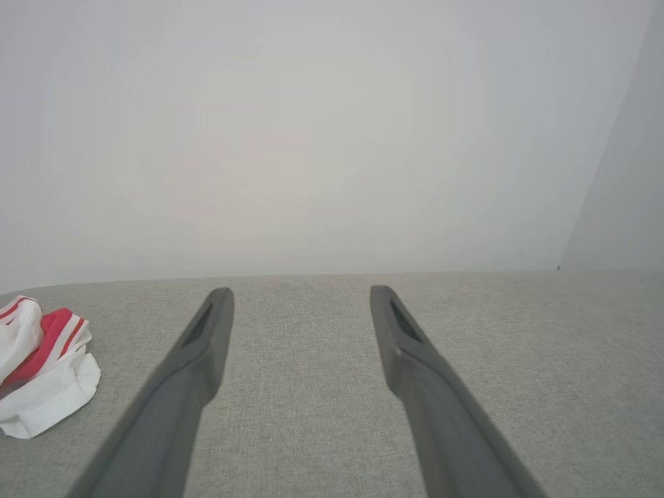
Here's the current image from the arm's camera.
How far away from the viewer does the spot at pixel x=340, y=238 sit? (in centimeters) 63.4 cm
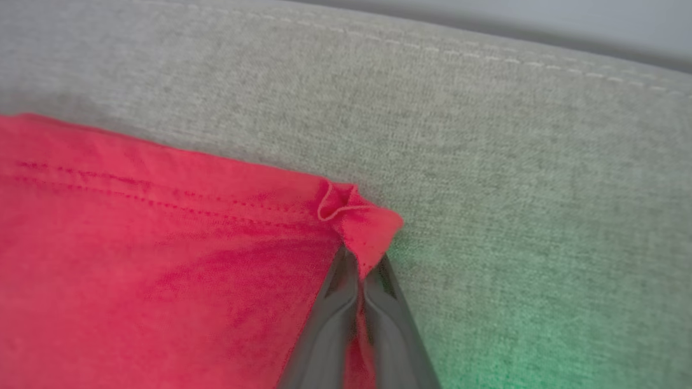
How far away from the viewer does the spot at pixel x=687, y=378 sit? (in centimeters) 8.8 cm
